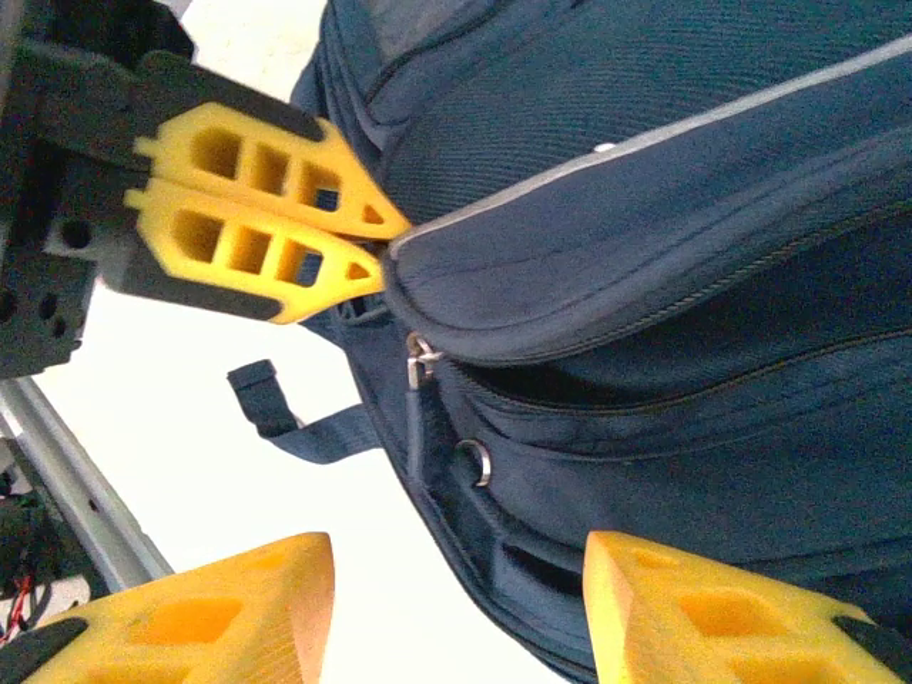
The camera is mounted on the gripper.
Looking at a transparency of this image from the side where it reads correctly, is the bag at (x=714, y=409) to the left or right? Return JSON.
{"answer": "right"}
Which edge of the image, left or right, is the strap at (x=339, y=435) closer to than the gripper is? Return JSON.
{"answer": "left"}
